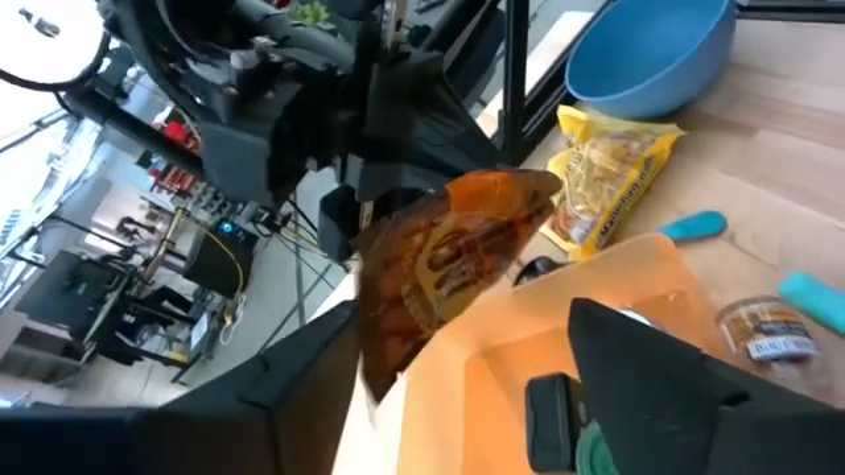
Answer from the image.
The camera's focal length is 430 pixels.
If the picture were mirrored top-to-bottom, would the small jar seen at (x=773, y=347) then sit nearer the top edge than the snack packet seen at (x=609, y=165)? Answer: Yes.
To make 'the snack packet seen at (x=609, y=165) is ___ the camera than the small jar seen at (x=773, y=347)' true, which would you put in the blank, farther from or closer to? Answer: Farther from.
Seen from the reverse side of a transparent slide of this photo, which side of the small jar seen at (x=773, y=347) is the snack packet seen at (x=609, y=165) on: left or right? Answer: Right.
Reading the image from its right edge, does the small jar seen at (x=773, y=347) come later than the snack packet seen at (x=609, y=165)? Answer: No.
